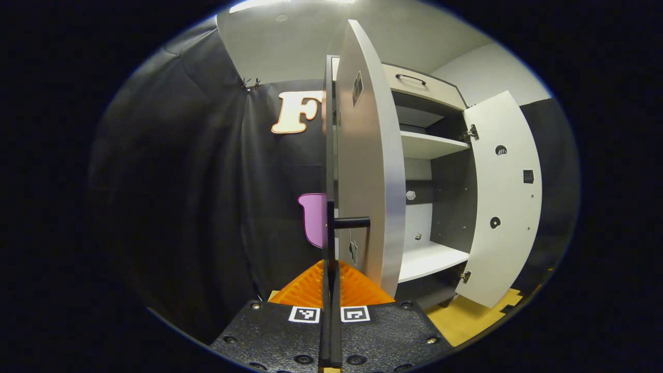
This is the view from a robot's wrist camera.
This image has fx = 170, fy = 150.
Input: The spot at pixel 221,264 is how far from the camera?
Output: The spot at pixel 221,264 sits about 23.9 cm away.
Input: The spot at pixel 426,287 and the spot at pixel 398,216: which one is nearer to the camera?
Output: Pretty sure it's the spot at pixel 398,216.
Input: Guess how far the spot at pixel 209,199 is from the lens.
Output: Somewhere near 23.3 cm.
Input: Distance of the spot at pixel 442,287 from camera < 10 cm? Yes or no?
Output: no
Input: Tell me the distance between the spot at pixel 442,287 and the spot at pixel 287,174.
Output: roughly 41.1 cm
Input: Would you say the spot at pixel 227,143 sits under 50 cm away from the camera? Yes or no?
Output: yes
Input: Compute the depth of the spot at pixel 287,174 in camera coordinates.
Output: The camera is 32.7 cm from the spot at pixel 287,174.
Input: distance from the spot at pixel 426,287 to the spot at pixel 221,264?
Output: Around 40.6 cm.
